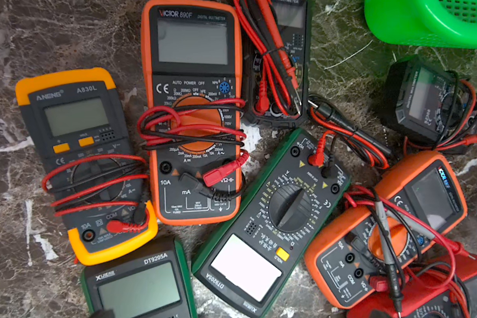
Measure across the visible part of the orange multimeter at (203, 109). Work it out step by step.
True size ≈ 7.8 cm
Edge pixels: (143, 113), (242, 107)
Apparent size = sqrt((242 - 143)^2 + (113 - 107)^2) = 99 px
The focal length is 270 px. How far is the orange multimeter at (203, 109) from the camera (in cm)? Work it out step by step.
Distance from the camera = focal length * true size / apparent size = 270 * 7.8 / 99 = 21.3 cm
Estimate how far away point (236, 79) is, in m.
0.222
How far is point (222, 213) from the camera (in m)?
0.230
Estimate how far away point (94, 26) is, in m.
0.238
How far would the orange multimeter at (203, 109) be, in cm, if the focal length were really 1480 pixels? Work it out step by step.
Distance from the camera = focal length * true size / apparent size = 1480 * 7.8 / 99 = 116.6 cm
